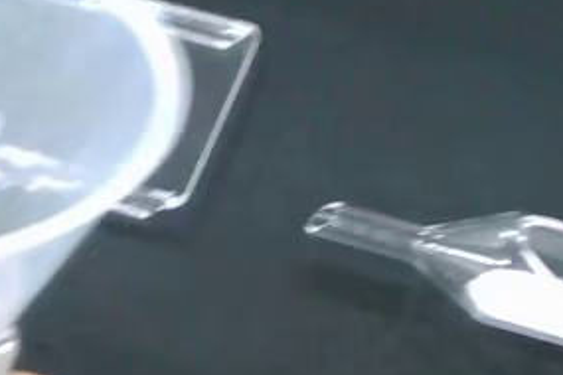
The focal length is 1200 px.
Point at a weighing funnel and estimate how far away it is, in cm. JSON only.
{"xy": [496, 271], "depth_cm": 37.4}
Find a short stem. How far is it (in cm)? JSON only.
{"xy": [356, 229], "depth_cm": 38.9}
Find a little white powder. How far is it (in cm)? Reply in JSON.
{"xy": [524, 299], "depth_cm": 37.2}
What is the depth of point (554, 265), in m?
0.374
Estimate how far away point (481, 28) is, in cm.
46.1
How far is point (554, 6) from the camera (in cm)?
47.3
